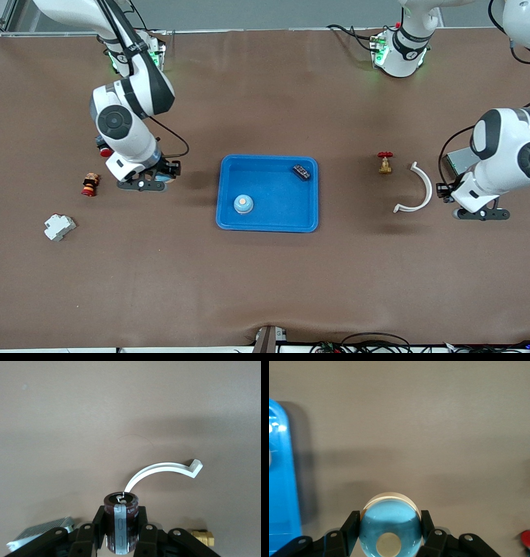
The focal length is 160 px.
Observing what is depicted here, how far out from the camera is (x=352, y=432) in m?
0.273

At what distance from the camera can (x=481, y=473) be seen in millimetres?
294

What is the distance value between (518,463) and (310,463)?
1.250 ft

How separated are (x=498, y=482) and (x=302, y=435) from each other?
1.204 ft

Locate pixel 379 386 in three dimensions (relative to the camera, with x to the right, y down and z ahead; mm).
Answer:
(-35, -123, 263)

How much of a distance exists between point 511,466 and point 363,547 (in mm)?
295

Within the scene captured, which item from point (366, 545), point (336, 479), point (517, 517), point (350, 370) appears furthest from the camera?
point (517, 517)

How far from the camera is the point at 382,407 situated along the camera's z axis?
26.8cm

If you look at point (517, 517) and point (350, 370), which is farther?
point (517, 517)

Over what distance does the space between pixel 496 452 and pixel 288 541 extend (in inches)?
16.06

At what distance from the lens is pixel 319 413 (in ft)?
0.869

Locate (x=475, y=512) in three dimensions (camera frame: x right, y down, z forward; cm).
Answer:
(14.6, 10.3, 30.6)

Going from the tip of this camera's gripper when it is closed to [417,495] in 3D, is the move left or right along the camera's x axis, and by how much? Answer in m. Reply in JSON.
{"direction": "right", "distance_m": 0.043}

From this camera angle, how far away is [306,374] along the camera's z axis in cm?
25.5

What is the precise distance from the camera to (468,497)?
300mm

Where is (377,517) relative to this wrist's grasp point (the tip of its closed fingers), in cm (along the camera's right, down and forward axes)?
(-0.9, -1.1, -3.0)

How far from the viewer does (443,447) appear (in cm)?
28.3

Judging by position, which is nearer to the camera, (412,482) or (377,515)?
(377,515)

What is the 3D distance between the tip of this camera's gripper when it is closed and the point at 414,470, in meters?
0.135

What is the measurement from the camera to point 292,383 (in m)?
0.256

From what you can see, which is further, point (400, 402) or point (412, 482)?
point (412, 482)

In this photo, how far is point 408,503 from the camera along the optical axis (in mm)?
148

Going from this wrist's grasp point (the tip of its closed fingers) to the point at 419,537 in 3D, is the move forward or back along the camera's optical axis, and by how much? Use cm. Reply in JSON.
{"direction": "back", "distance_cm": 2.6}

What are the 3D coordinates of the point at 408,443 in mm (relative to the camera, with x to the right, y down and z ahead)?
(14, -28, 280)

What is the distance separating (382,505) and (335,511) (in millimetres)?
195

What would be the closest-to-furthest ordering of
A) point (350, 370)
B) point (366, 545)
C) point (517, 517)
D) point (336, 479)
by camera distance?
point (366, 545) → point (350, 370) → point (336, 479) → point (517, 517)

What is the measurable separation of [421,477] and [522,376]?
0.811 feet
